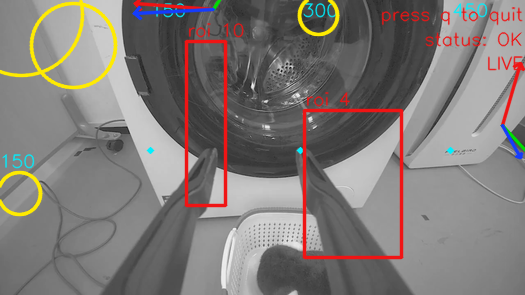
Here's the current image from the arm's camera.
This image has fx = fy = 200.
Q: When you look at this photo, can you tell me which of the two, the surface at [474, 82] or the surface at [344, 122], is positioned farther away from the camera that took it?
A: the surface at [474, 82]
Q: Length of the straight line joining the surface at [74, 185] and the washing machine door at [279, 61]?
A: about 889 millimetres
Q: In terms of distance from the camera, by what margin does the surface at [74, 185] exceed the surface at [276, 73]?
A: about 333 millimetres
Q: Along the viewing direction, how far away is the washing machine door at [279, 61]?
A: about 400 millimetres
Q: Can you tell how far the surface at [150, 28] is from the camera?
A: about 284 millimetres
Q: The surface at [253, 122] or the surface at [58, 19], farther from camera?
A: the surface at [58, 19]
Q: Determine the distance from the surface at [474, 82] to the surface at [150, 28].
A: about 853 millimetres
